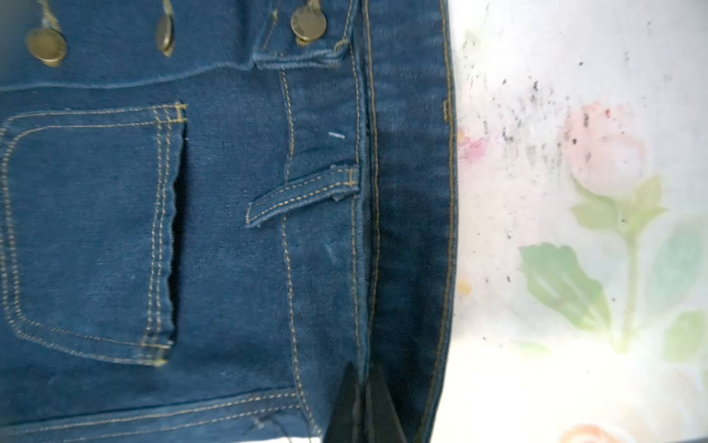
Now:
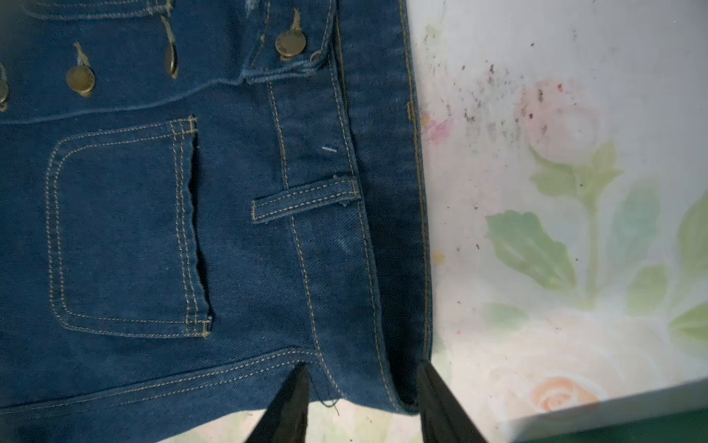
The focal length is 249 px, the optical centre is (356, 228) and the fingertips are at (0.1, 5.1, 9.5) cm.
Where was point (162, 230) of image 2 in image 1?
[136, 232]
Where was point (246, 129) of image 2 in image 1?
[255, 123]
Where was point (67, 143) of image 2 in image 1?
[22, 120]
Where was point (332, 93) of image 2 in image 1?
[353, 84]
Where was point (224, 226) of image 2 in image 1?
[218, 233]
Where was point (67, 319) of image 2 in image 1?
[21, 325]
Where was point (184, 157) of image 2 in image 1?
[172, 151]
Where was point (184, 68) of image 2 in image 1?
[182, 46]
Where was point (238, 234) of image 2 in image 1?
[232, 242]
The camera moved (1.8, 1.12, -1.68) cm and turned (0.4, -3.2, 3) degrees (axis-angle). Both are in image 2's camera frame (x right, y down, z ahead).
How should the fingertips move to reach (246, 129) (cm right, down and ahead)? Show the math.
Same point in image 1: (255, 123)
Lens distortion: small
Without the rotation = (255, 123) rotated by (-0.4, 3.2, -3) degrees = (266, 132)
Shift in x = 266 − 246 = 20 px
Pixels from centre = 266 − 356 = -90 px
Depth = (focal length × move right − pixels from centre × move ahead) ÷ shift = (249 × 1.8 − (-90) × (-1.68)) ÷ 20 = (448.2 − 151.2) ÷ 20 = 297 ÷ 20 = 14.8 cm
Right of the camera ≈ -6.6 cm
Down from the camera ≈ -5.5 cm
From the fingertips = (right, down, depth) − fingertips = (-6.6, -5.5, 14.8) − (0.1, 5.1, 9.5) = (-6.7, -10.6, 5.3) cm
Between the fingers? no
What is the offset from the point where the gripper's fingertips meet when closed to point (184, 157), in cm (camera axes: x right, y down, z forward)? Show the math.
Same point in image 1: (172, 151)
Lens distortion: small
Without the rotation = (172, 151) rotated by (-0.4, 3.2, -3) degrees = (189, 165)
Shift in y = 165 − 157 = 8 px, too small to triangulate
Depth ≈ 15.2 cm
Right of the camera ≈ -10.5 cm
Down from the camera ≈ -4.0 cm
From the fingertips = (right, down, depth) − fingertips = (-10.5, -4.0, 15.2) − (0.1, 5.1, 9.5) = (-10.6, -9.1, 5.7) cm
Between the fingers? no
